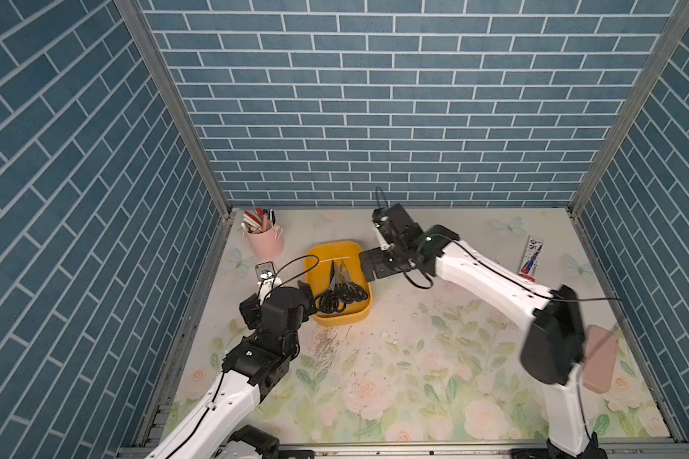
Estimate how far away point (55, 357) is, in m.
0.62
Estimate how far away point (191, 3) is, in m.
0.80
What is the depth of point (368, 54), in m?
0.88
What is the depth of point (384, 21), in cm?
82.3
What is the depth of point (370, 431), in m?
0.80
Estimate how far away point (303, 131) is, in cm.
104.6
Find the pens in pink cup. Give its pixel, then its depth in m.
(259, 220), 1.062 m
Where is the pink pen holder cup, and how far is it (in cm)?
(269, 244), 107.1 cm
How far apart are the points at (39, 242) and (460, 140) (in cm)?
95.3
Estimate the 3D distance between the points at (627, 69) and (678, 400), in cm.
80.1
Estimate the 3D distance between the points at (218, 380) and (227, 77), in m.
0.75
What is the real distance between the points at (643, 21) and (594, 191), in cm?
49.4
